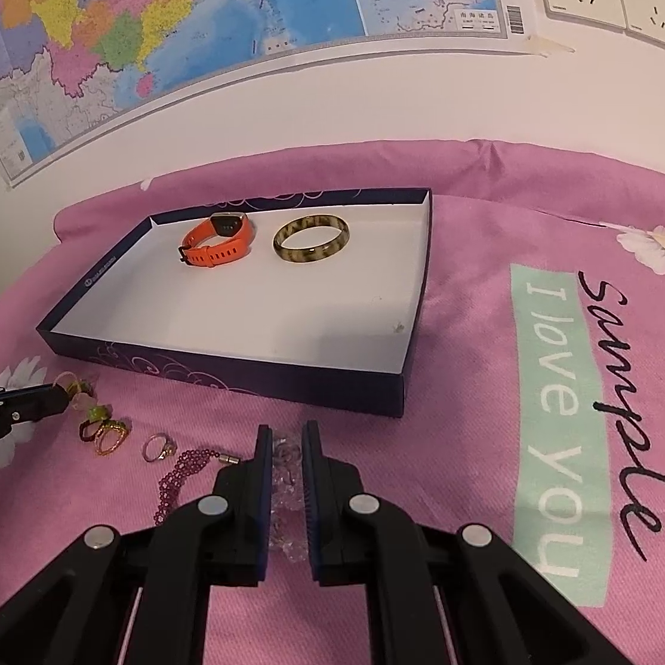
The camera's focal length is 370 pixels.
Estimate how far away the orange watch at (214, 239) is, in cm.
32.7
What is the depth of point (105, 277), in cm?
33.3
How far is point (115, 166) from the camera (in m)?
0.474
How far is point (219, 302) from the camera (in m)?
0.265
